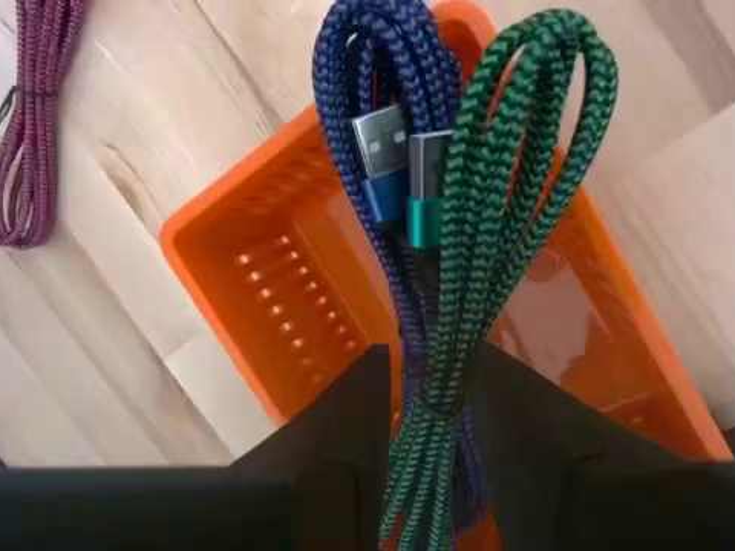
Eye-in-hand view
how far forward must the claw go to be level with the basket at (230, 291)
Approx. 0.053 meters
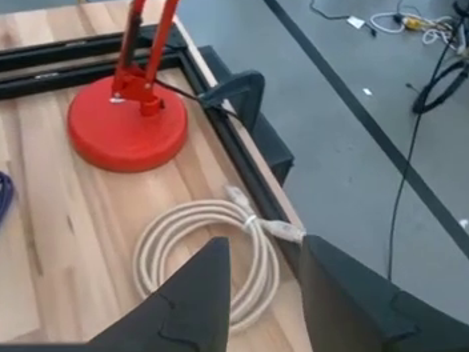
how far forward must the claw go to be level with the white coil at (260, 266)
Approx. 0.287 meters
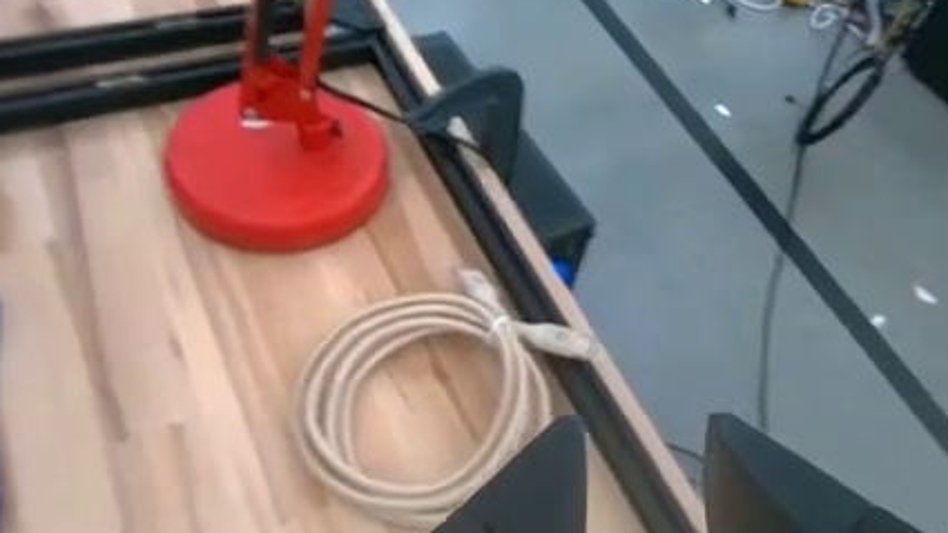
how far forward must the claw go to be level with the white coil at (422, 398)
Approx. 0.305 meters
